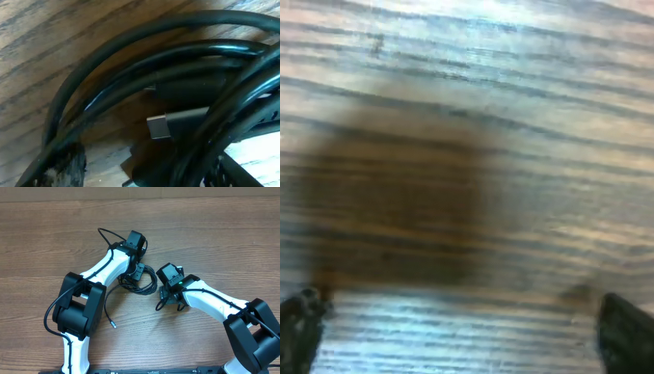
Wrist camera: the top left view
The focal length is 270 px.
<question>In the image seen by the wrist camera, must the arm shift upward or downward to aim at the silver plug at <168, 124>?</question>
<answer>up</answer>
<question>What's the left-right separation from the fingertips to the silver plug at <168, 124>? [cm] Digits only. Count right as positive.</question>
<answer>+0.7</answer>
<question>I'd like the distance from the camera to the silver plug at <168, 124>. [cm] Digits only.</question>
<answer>8.7</answer>
